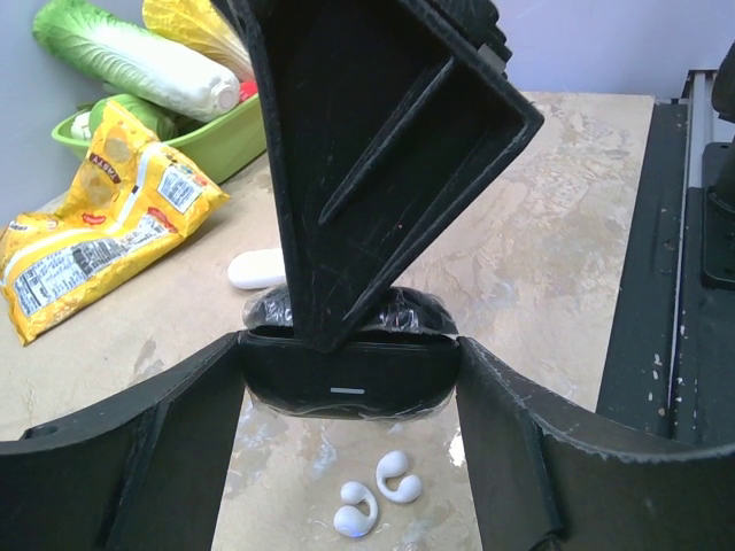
[INFO] the charging case at (350, 380) distance from viewpoint (millimeters): 128
[INFO] pixel (454, 331) depth value (millimeters): 133
[INFO] pixel (627, 61) camera depth (millimeters): 570
[INFO] depth offset pixel (83, 39) relative to pixel (443, 514) (millimeters): 287
[INFO] camera depth of pixel (122, 185) (millimeters): 479
[INFO] point-to-point distance the charging case at (350, 380)–pixel (122, 185) (millimeters): 459
[INFO] estimated depth of pixel (113, 431) (millimeters): 75
[INFO] range to pixel (93, 351) (millimeters): 376
